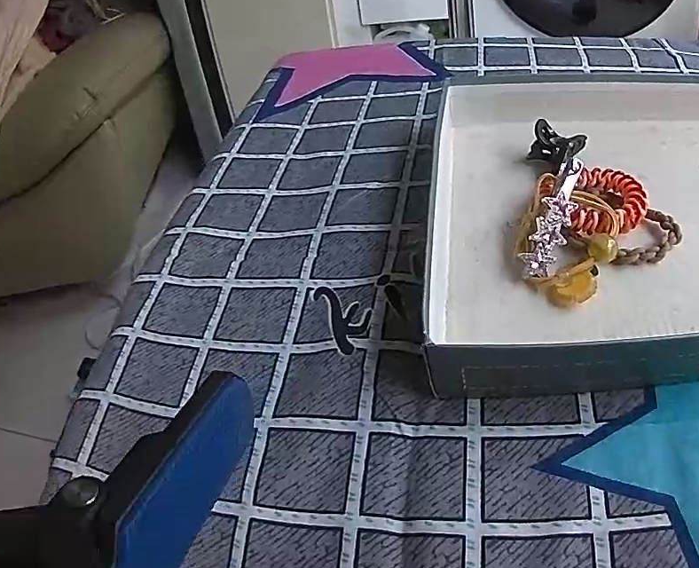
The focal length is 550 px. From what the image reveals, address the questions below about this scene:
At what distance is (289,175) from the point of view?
349 mm

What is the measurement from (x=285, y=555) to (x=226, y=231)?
19.2cm

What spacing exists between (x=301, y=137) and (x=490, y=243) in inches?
7.10

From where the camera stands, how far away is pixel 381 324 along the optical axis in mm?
240

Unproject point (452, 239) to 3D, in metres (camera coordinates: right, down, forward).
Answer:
(0.051, -0.022, 0.269)

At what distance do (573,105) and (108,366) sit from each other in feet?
1.027

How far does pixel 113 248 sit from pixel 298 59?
667 millimetres

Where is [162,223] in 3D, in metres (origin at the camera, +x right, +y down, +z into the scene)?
(-0.457, -0.133, 1.271)

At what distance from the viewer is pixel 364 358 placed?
0.229m

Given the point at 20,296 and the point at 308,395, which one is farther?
the point at 20,296

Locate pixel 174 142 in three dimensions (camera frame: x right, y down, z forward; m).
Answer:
(-0.459, -0.341, 1.319)

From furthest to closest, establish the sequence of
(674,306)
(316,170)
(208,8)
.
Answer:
(208,8) → (316,170) → (674,306)

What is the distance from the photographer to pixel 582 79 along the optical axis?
0.306 m

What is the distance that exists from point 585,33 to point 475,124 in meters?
1.033

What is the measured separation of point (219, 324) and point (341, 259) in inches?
2.76

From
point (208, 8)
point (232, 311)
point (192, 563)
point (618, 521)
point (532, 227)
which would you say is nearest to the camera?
point (618, 521)

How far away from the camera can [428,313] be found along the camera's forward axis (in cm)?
19.5

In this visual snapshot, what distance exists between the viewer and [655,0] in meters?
1.011

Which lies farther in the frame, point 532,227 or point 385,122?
point 385,122

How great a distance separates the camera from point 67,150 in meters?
0.818

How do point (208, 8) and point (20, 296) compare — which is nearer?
point (208, 8)

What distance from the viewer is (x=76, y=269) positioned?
0.997 meters

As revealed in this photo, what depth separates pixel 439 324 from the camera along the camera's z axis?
0.703ft
